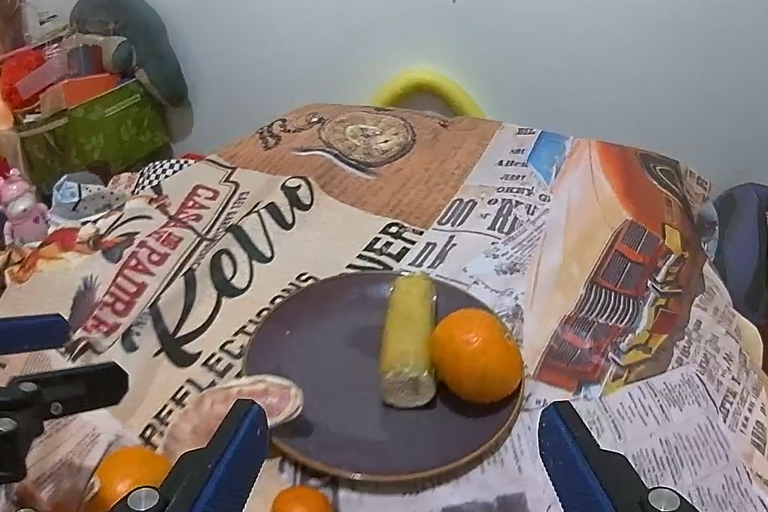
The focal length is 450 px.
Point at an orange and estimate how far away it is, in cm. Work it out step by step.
Location: (476, 358)
Edge pixels: (453, 313), (496, 400)
Size in pixels = sqrt((496 - 453)^2 + (400 - 313)^2) = 97 px
True size: about 6.2 cm
Distance = focal length * true size / size in pixels = 450 * 6.2 / 97 = 28.8 cm
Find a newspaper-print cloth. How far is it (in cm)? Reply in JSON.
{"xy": [578, 242], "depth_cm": 42.0}
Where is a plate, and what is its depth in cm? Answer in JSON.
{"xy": [322, 337], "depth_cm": 34.1}
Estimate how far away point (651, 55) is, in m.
1.019
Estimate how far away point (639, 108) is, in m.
1.133
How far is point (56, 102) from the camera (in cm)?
103.5
